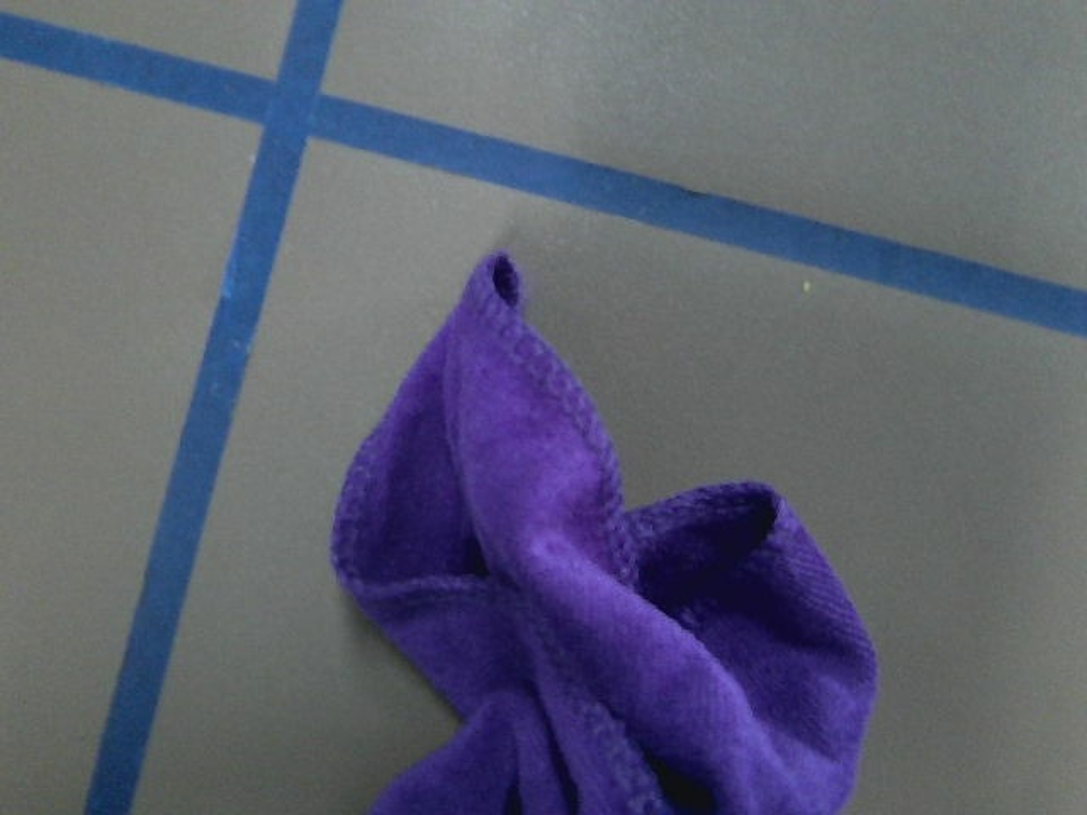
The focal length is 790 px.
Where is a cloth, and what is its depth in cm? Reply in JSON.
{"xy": [663, 657], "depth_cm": 13.0}
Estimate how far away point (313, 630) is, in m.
0.173
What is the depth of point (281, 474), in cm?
17.4
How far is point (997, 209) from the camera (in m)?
0.178
